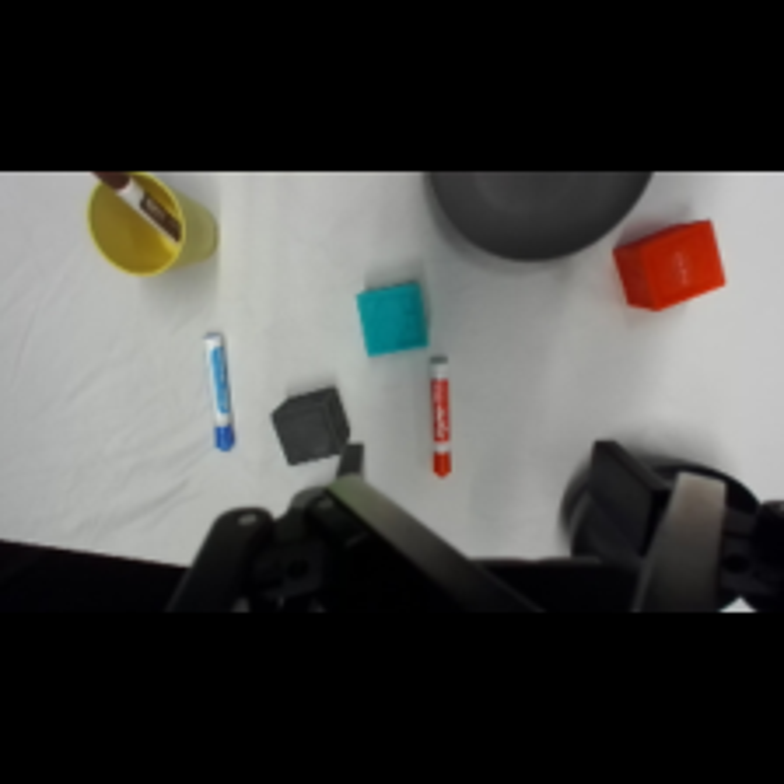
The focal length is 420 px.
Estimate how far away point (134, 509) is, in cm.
50.3
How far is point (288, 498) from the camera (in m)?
0.485
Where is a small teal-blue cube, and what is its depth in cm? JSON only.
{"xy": [393, 316], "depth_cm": 37.3}
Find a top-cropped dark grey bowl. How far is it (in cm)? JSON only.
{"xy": [533, 211], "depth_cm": 38.4}
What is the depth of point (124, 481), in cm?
49.4
